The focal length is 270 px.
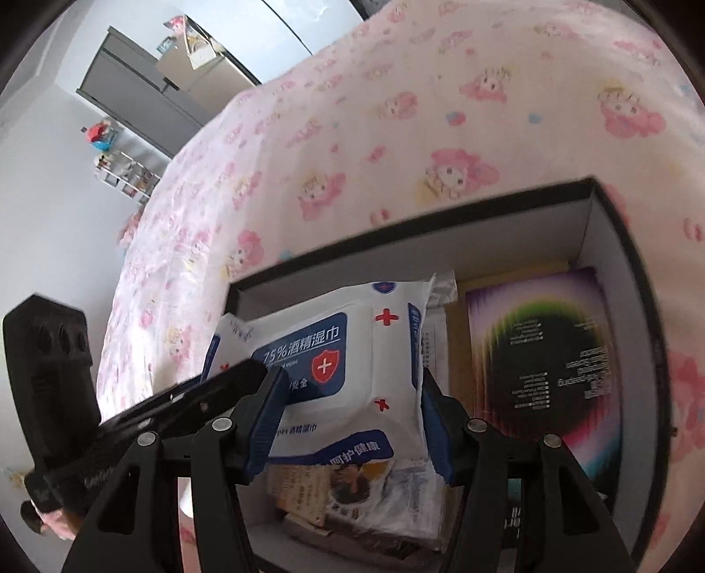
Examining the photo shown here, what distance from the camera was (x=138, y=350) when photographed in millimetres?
499

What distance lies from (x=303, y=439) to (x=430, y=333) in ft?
0.386

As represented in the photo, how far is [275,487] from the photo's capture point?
20.2 cm

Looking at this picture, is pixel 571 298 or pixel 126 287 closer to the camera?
pixel 571 298

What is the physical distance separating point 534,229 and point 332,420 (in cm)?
16.2

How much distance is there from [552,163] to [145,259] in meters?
1.019

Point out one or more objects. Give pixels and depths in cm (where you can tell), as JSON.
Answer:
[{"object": "box", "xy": [591, 229]}, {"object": "bedspread", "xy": [441, 132], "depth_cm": 28.1}]

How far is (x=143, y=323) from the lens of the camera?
523 mm

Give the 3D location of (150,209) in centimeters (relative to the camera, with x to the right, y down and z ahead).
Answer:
(-89.4, -41.8, 93.5)

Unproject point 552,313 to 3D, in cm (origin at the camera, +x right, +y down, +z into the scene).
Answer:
(13.3, 0.8, 14.1)

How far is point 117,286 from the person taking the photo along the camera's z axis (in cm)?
90.6

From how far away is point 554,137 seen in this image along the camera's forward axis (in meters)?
0.171

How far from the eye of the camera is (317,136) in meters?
0.429

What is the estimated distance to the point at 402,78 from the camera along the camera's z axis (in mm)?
371

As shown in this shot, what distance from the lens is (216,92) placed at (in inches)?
51.73

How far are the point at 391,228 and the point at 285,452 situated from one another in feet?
0.466

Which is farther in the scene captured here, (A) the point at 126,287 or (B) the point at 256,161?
(A) the point at 126,287
